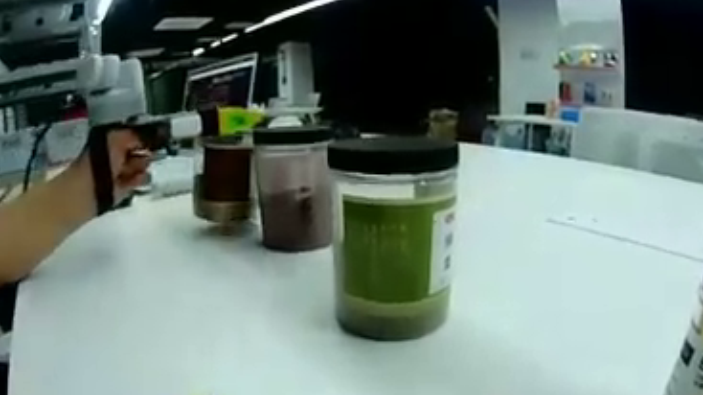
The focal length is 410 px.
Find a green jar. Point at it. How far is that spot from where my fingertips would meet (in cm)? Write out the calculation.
Where the fingertips would meet: at (371, 389), depth ≈ 12.8 cm
Green jar: at (393, 238), depth ≈ 22.9 cm
Ahead = object depth − fingertip depth = 22.9 − 12.8 = 10.1 cm
Right of the fingertips ≈ 2.1 cm
Down from the fingertips ≈ -4.7 cm
Distance = √(ahead² + right² + down²) = √(10.1² + 2.1² + (-4.7)²) = 11.3 cm
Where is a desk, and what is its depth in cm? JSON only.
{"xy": [292, 376], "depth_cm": 22.1}
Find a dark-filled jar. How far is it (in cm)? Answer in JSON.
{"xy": [292, 188], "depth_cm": 39.7}
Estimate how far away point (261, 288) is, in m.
0.331
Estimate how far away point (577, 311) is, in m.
0.262
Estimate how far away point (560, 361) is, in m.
0.212
